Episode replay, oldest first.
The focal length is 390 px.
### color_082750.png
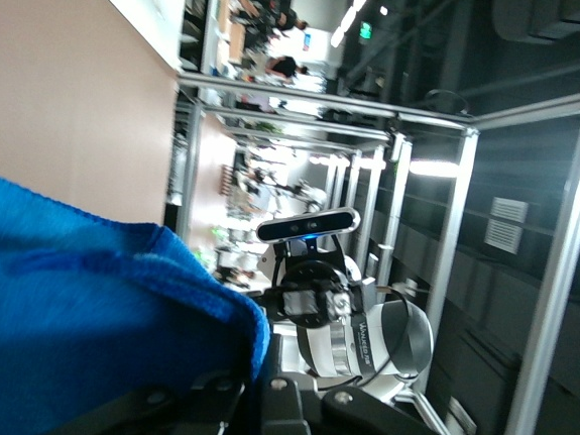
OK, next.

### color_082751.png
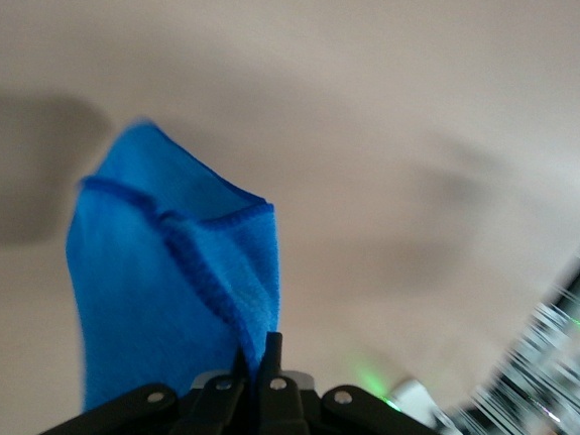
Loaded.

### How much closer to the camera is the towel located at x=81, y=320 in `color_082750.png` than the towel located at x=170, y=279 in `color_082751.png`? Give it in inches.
1.9 inches.

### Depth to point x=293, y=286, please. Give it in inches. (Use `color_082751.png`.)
About 23.8 inches.

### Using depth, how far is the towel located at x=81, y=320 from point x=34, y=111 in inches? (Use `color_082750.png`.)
About 22.7 inches.

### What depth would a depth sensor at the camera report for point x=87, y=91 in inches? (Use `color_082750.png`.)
About 30.8 inches.

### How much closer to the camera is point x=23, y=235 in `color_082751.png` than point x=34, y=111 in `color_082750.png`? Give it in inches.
10.1 inches.

